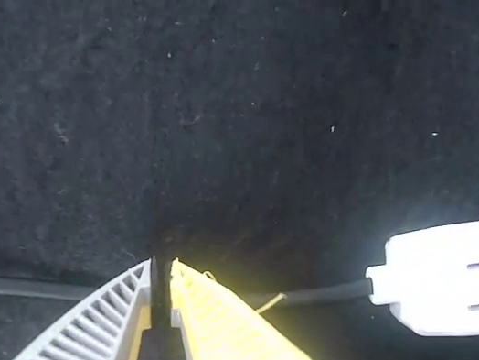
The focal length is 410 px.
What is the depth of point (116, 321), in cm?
10.2
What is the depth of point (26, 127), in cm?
12.5
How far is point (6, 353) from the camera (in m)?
0.127
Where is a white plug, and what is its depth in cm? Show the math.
Location: (438, 279)
Edge pixels: (432, 227), (432, 335)
Size in pixels = 335 − 227 = 108 px
Physical size ≈ 3.1 cm
Distance from the camera = focal length × physical size / size in pixels = 410 × 3.1 / 108 = 11.8 cm
